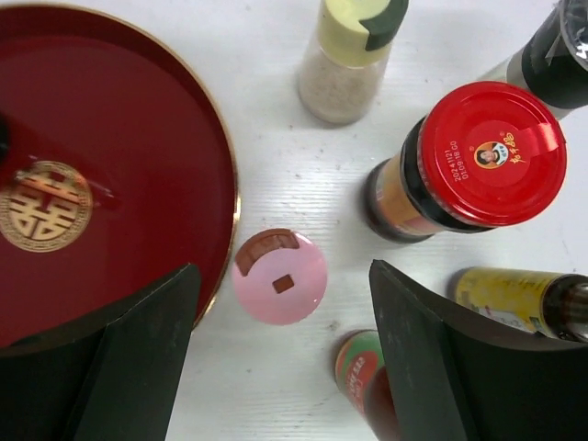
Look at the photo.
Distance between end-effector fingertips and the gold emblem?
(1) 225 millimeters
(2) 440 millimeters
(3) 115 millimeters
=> (1)
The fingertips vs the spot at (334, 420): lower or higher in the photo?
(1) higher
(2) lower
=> (1)
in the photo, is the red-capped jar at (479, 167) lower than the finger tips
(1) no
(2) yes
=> (1)
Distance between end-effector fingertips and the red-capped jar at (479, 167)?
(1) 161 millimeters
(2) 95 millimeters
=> (2)
